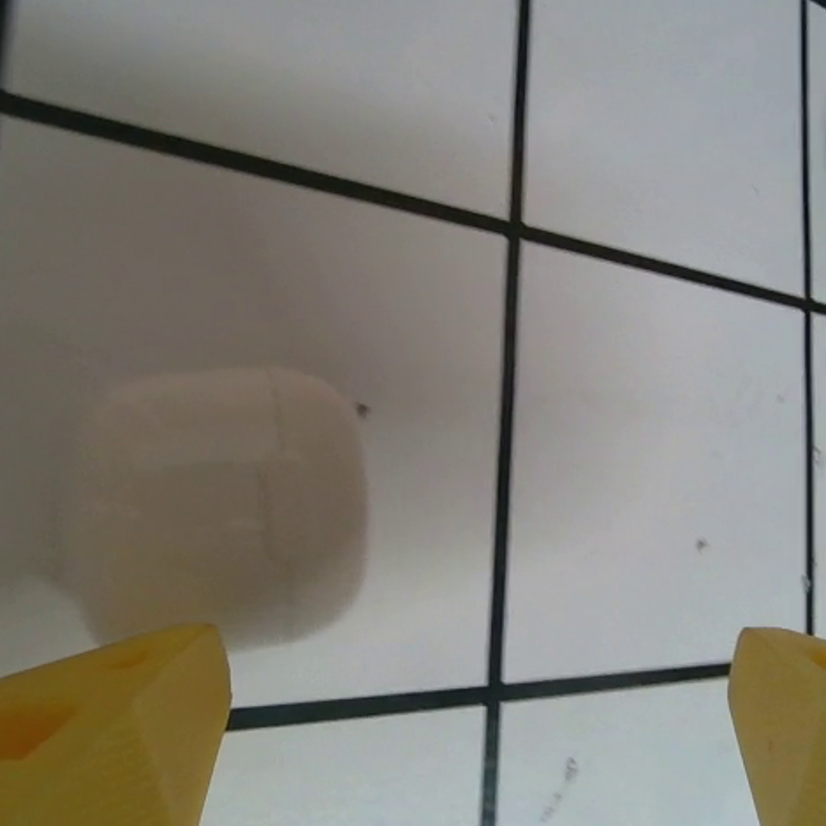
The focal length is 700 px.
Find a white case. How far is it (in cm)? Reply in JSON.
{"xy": [213, 504], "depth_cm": 12.2}
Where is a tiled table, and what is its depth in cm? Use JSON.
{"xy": [666, 437], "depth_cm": 17.2}
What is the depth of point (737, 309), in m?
0.188
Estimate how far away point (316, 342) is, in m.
0.133
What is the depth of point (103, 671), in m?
0.078
